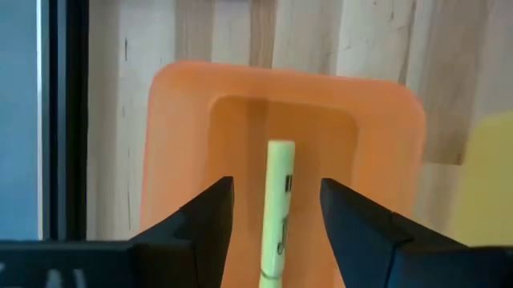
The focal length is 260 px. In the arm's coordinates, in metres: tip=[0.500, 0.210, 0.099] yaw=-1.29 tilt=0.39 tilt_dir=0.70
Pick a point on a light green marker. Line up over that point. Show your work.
Light green marker: at (280, 149)
Where the gripper would land: (290, 174)
Error right in the picture: about -0.003 m
Error up in the picture: about 0.018 m
Picture right, in the arm's axes = (cos(yaw), sin(yaw)) = (cos(-1.29), sin(-1.29)) = (0.277, -0.961)
Picture up, in the arm's axes = (-sin(yaw), cos(yaw)) = (0.961, 0.277)
Move = error right * picture right + error up * picture up = -0.003 * (0.277, -0.961) + 0.018 * (0.961, 0.277) = (0.016, 0.008) m
Target = tip + move = (0.500, 0.210) + (0.016, 0.008) = (0.516, 0.218) m
Distance to move = sqrt(0.016^2 + 0.008^2) = 0.018 m
Lined up to begin with (within 0.02 m)? 0.018 < 0.02, so yes
